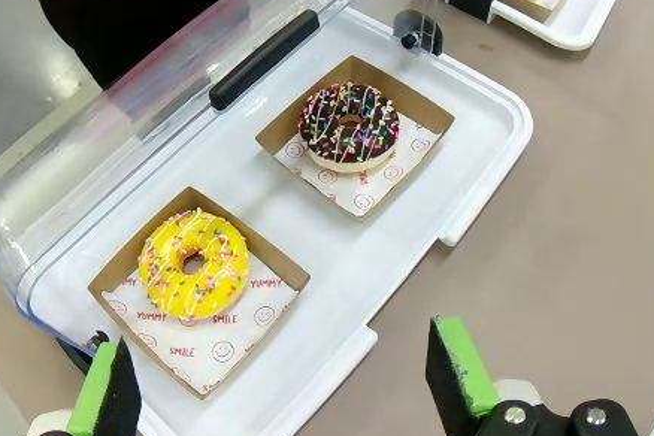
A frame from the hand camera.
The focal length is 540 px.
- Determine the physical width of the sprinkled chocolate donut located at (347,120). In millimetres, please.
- about 90 mm
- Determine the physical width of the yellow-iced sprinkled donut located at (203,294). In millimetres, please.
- about 90 mm
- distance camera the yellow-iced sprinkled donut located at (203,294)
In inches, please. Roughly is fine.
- about 17 in
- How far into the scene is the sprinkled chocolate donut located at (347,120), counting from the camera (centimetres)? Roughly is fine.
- about 49 cm
